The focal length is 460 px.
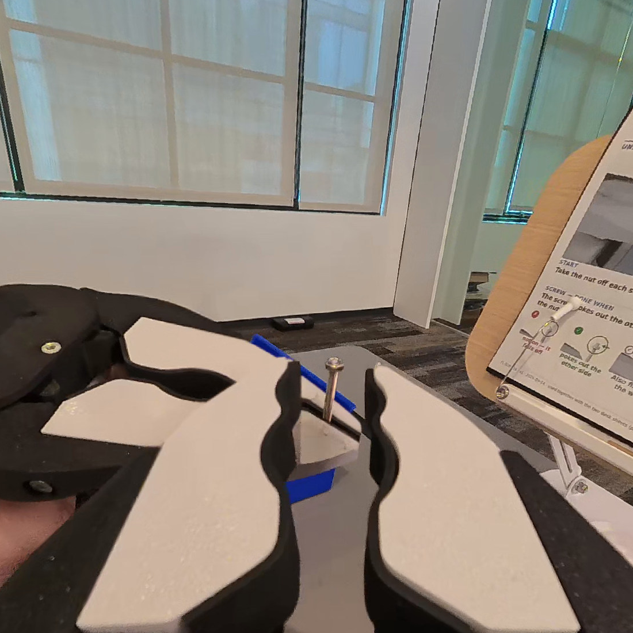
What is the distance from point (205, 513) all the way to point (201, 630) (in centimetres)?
2.0

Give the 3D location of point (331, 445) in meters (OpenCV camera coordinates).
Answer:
(0.005, 0.042, 0.142)

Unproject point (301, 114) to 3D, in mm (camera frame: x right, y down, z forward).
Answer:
(-79, -1203, 3195)

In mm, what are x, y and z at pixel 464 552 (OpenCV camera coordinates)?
(23, 37, 66)

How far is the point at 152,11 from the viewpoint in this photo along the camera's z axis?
105.14 inches

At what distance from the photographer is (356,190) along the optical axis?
3526 millimetres

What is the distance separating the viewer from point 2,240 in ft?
8.07

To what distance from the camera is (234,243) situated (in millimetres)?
3070

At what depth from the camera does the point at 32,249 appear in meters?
2.53

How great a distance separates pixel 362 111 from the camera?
3404 millimetres

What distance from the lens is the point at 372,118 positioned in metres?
3.46

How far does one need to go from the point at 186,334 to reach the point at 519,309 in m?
0.33

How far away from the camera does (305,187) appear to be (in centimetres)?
332.2

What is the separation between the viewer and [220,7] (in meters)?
2.83
